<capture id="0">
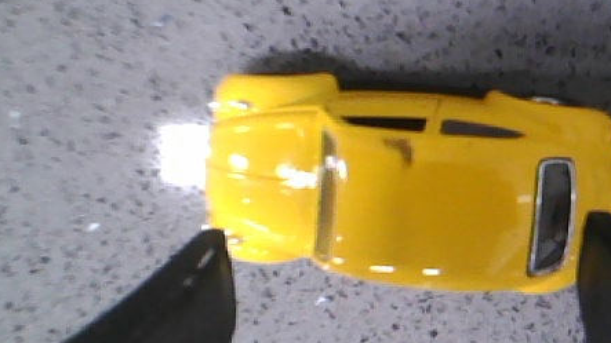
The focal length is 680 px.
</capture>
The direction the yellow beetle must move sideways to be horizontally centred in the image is left.
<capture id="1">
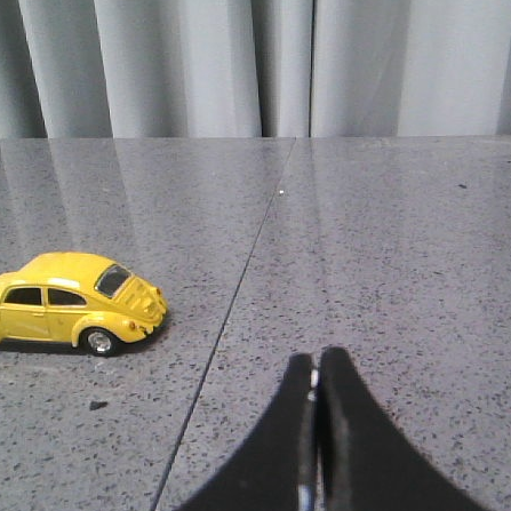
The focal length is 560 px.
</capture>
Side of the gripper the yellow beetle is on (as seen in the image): left
